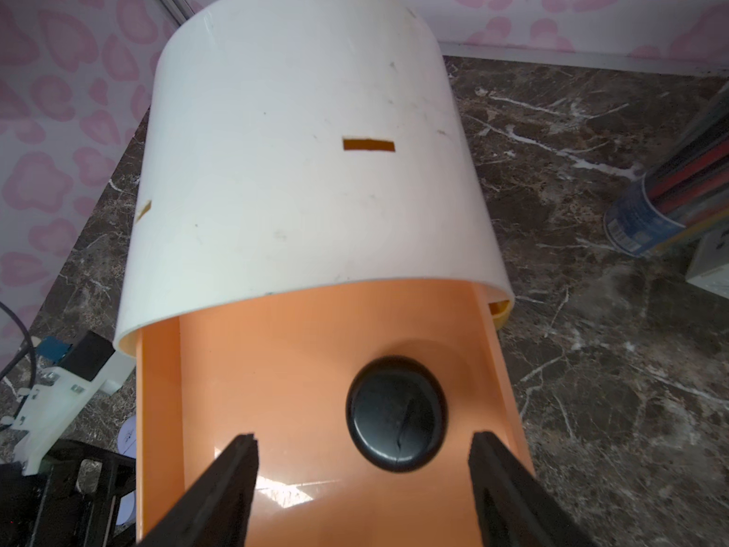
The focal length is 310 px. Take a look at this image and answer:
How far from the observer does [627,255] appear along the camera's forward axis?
1.034 feet

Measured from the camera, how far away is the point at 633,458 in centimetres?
27.6

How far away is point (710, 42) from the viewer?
0.36 meters

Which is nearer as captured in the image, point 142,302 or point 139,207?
point 142,302

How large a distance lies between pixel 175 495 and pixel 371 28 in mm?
255

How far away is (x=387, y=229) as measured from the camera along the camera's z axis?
11.9 centimetres

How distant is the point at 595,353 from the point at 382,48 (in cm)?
30.9

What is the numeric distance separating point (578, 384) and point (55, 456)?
0.42 meters

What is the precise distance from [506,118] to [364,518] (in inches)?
16.09

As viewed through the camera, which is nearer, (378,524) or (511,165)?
(378,524)

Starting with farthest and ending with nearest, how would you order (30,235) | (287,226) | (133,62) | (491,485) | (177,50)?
(133,62) → (30,235) → (177,50) → (287,226) → (491,485)

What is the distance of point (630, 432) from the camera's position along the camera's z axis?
281mm

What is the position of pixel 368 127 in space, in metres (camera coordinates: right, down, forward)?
(0.001, -0.058, 0.135)

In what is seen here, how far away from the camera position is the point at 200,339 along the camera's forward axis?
0.20m

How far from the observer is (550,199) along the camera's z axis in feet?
1.15

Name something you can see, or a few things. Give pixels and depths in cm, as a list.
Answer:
- pulled-out peach-orange drawer (283, 380): 17.8 cm

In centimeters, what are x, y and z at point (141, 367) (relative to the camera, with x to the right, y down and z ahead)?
(-12.4, 4.9, 17.2)

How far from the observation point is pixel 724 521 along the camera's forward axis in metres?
0.25
